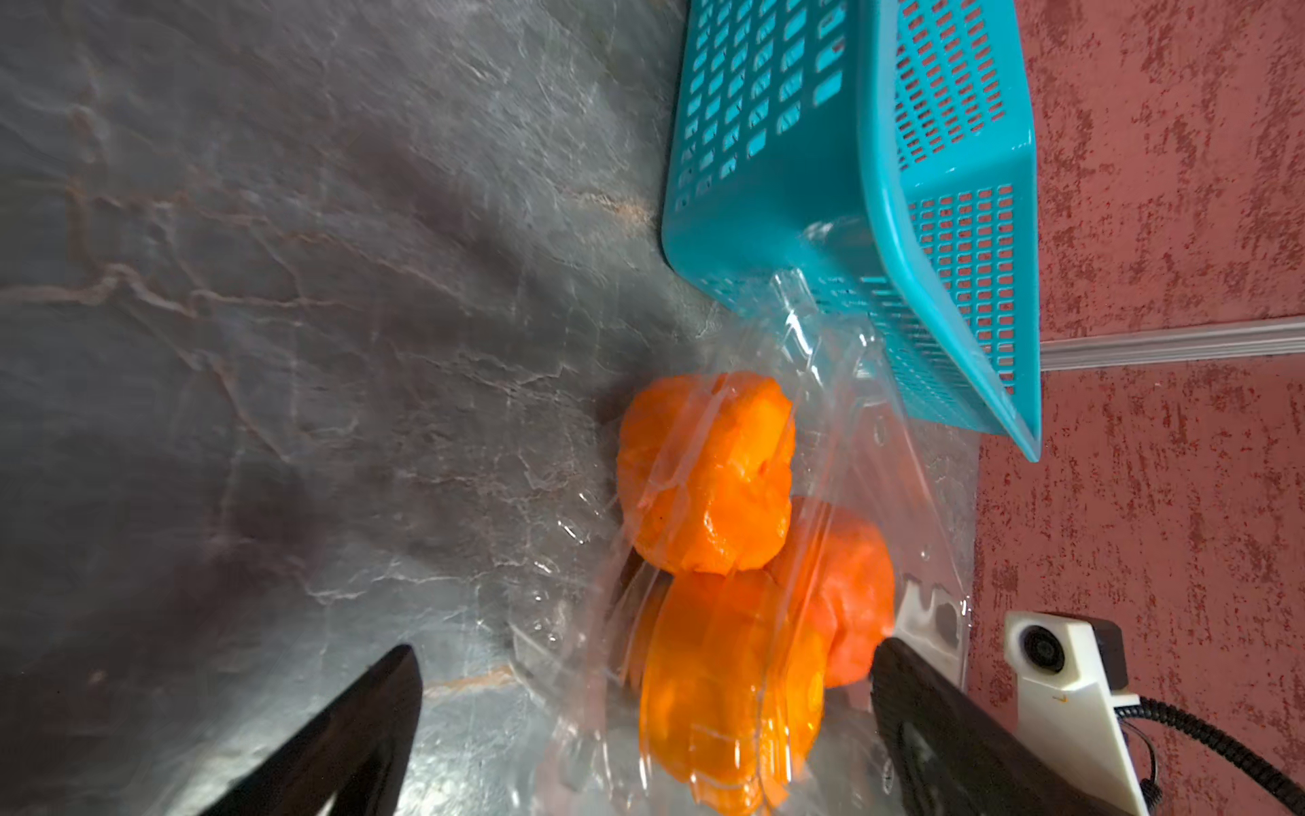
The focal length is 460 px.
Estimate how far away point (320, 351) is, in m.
0.115
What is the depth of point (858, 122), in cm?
10.5
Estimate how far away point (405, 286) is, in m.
0.129
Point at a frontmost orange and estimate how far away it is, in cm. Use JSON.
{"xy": [704, 474], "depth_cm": 13.9}
